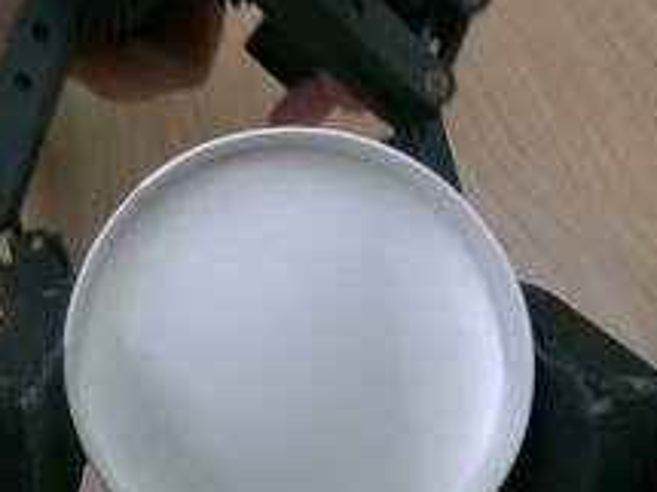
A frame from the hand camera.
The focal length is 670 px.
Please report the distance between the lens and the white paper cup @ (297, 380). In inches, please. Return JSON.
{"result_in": 3.0}
